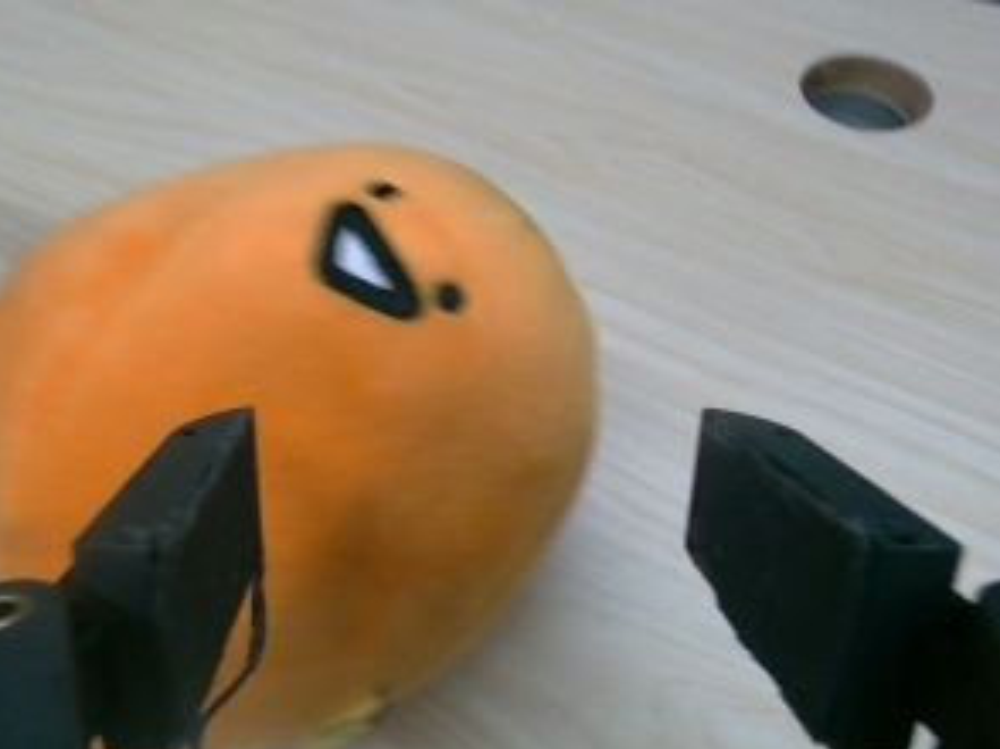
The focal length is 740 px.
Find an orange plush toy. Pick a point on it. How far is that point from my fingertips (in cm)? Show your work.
Where the fingertips would meet: at (471, 465), depth ~ 11.2 cm
Orange plush toy: at (321, 284), depth ~ 10.4 cm
Forward = object depth - fingertip depth = 10.4 - 11.2 = -0.8 cm
Right of the fingertips ~ -2.2 cm
Down from the fingertips ~ -2.6 cm
Total distance = sqrt(forward**2 + right**2 + down**2) = sqrt((-0.8)**2 + (-2.2)**2 + (-2.6)**2) = 3.5 cm
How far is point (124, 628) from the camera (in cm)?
6.5
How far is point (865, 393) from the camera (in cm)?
22.6
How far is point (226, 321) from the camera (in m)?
0.096
